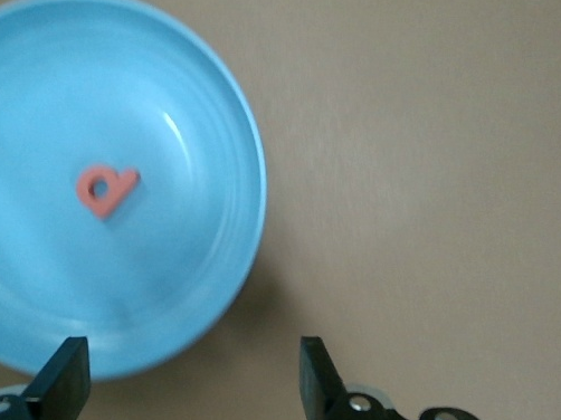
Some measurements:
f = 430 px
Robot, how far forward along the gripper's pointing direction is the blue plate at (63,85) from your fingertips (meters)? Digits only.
0.086
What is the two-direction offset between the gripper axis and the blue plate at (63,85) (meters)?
0.078 to the left / 0.112 up
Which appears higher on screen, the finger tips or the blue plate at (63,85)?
the blue plate at (63,85)
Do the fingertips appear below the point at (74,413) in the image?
no
